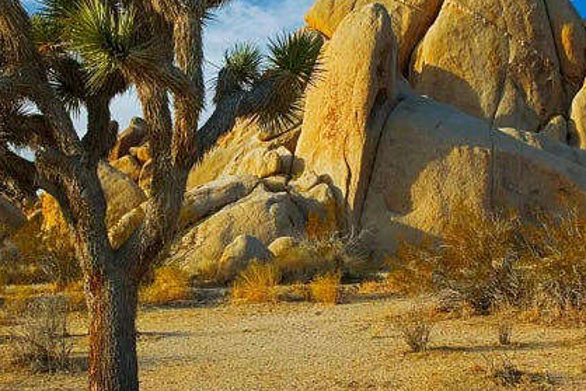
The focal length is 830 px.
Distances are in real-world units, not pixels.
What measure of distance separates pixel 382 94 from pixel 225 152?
8.21 m

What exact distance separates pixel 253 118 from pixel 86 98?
5.86 ft

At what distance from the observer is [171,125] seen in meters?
7.41

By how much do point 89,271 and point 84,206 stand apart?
57 centimetres

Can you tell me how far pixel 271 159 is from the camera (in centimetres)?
2492

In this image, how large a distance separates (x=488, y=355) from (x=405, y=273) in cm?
445

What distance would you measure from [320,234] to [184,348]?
29.8ft

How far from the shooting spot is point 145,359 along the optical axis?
11.6m

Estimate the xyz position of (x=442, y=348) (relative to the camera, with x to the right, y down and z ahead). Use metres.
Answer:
(1.98, 2.03, 11.14)

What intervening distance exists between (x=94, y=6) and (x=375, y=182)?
16.6 m

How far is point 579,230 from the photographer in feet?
43.2

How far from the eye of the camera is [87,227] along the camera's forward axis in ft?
23.7

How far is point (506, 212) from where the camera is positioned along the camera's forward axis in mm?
20598

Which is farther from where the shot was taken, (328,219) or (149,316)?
(328,219)

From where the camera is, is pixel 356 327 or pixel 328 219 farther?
pixel 328 219

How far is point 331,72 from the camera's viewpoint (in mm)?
24088

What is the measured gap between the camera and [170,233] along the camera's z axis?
7.31m

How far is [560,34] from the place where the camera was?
106 feet

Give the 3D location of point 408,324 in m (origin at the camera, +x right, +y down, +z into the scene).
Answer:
(1.58, 1.77, 11.47)

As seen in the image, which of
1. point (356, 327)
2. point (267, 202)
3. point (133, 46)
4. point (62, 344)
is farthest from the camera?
point (267, 202)

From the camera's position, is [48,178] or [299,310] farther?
[299,310]

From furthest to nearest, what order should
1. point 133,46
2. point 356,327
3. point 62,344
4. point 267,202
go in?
1. point 267,202
2. point 356,327
3. point 62,344
4. point 133,46

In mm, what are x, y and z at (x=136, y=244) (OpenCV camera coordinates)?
(-1400, 438, 7365)
